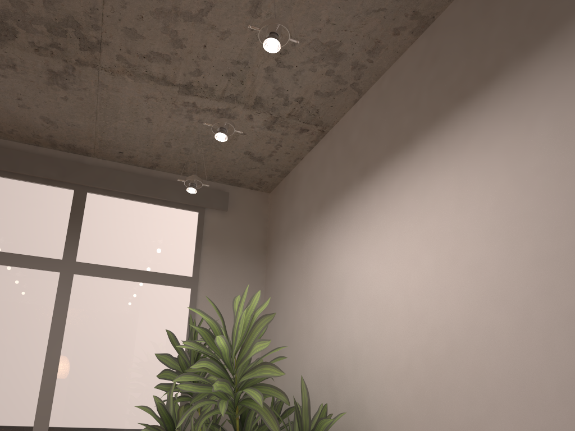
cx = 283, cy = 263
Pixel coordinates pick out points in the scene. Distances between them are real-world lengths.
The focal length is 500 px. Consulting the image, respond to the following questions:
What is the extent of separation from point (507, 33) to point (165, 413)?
8.73ft

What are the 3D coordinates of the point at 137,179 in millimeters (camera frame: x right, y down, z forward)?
(-1232, -712, 4183)

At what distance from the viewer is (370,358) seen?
2.62 meters

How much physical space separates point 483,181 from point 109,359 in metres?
3.00

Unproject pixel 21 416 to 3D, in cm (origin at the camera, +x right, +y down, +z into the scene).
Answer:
(-186, 108, 351)

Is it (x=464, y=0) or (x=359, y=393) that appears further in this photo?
(x=359, y=393)

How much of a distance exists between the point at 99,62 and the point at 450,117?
204 centimetres

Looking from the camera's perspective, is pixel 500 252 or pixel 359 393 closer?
pixel 500 252

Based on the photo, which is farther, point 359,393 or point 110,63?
point 110,63

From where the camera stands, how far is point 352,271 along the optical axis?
9.65 ft

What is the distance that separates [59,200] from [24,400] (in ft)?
5.04

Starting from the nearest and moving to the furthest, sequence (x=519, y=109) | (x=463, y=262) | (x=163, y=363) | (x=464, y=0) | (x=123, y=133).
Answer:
(x=519, y=109) → (x=463, y=262) → (x=464, y=0) → (x=163, y=363) → (x=123, y=133)

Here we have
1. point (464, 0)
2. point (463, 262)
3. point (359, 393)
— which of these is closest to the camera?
point (463, 262)

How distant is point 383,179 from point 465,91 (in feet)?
2.23

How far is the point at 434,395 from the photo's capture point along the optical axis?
2.11 metres

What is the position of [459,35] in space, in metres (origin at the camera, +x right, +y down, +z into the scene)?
(0.82, -1.06, 2.30)

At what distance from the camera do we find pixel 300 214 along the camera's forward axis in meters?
3.87

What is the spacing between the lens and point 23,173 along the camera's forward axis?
386cm

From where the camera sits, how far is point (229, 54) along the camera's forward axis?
282 centimetres

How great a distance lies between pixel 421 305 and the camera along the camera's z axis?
228 cm

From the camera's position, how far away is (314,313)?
336 cm

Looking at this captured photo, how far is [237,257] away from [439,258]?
96.7 inches

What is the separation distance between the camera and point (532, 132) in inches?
71.4
